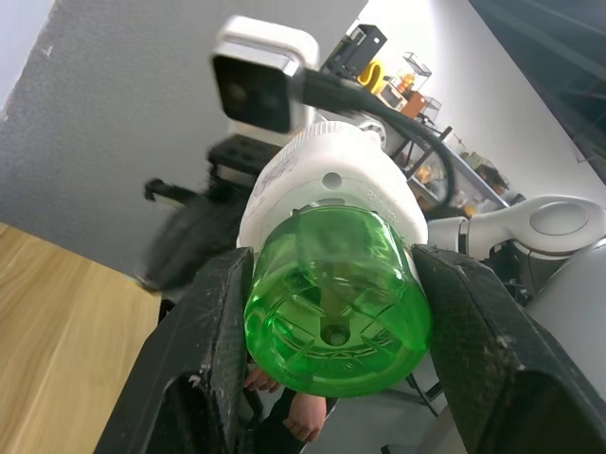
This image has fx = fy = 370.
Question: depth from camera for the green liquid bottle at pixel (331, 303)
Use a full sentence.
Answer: From the lens, the green liquid bottle at pixel (331, 303) is about 8.2cm away.

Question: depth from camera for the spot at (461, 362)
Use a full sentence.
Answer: From the lens, the spot at (461, 362) is about 7.1cm away.

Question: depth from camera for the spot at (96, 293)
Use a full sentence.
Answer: From the lens, the spot at (96, 293) is about 47.4cm away.

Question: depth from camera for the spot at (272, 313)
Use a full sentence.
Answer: From the lens, the spot at (272, 313) is about 8.4cm away.

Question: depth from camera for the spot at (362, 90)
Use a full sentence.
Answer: From the lens, the spot at (362, 90) is about 16.4cm away.

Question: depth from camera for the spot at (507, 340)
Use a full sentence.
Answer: From the lens, the spot at (507, 340) is about 6.0cm away.

